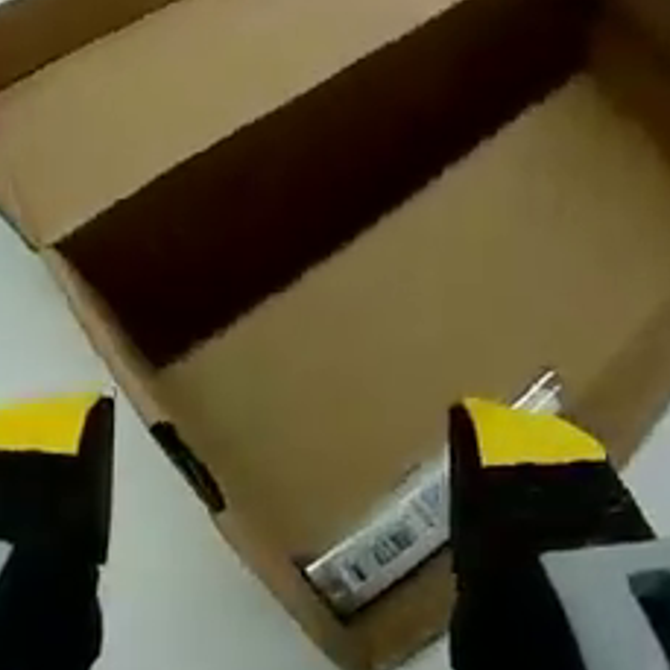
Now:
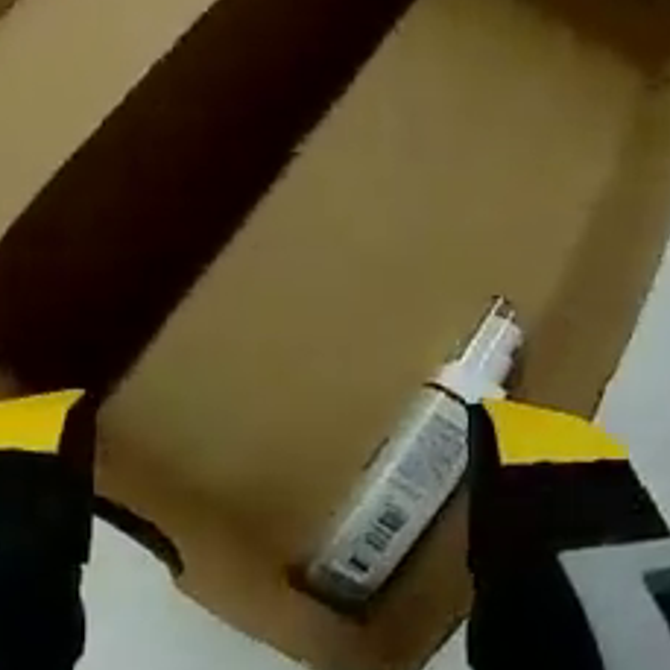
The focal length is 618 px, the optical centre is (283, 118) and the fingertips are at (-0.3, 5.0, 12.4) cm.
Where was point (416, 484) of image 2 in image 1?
[434, 513]
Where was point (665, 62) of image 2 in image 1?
out of view
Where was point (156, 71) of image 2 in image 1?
[301, 99]
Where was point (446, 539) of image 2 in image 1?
[442, 554]
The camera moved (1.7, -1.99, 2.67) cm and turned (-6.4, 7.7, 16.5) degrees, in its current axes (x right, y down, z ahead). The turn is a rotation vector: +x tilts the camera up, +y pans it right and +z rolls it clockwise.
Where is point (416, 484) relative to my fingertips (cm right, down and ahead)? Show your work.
Same point in image 1: (434, 513)
Lens distortion: significant, but it mostly cancels in the depth
Corrected for the turn = (434, 513) rotated by (6.4, -7.7, -16.5) degrees = (430, 371)
Shift in y = 371 - 484 = -113 px
Pixels from centre = 371 - 118 = 253 px
Depth = (focal length · move down - pixels from centre · move ahead) / shift = (618 · (-1.99) - 253 · 2.67) / (-113) = (-1229.82 - 675.51) / (-113) = -1905.33 / (-113) = 16.9 cm
Right of the camera ≈ 4.3 cm
Down from the camera ≈ 11.6 cm
From the fingertips = (right, down, depth) - fingertips = (4.3, 11.6, 16.9) - (-0.3, 5.0, 12.4) = (4.6, 6.6, 4.5) cm
Between the fingers? no
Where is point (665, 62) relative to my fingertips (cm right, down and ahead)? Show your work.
Same point in image 1: out of view, so can't triangulate
Depth by eye ≈ 25.9 cm
Right of the camera ≈ 18.7 cm
Down from the camera ≈ -2.7 cm
From the fingertips = (right, down, depth) - fingertips = (18.7, -2.7, 25.9) - (-0.3, 5.0, 12.4) = (19.0, -7.7, 13.5) cm
Between the fingers? no
